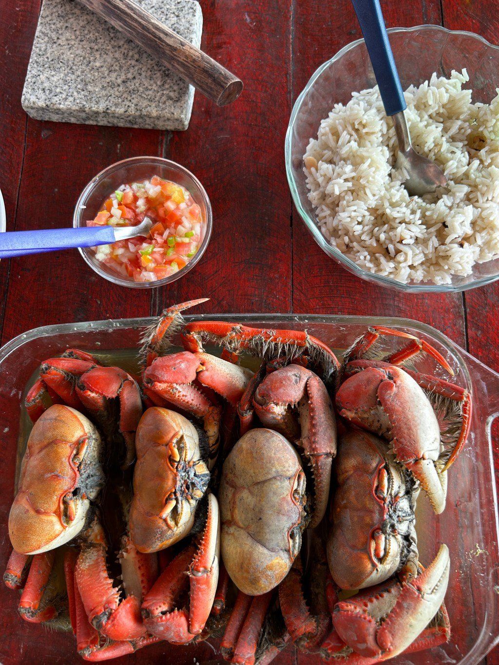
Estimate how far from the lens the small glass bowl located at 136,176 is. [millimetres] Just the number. 495
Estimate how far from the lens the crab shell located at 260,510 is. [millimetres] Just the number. 382
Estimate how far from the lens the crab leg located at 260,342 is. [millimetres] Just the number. 417
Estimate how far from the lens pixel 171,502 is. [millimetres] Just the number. 380
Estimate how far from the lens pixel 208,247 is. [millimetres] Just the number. 488
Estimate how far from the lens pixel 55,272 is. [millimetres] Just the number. 492
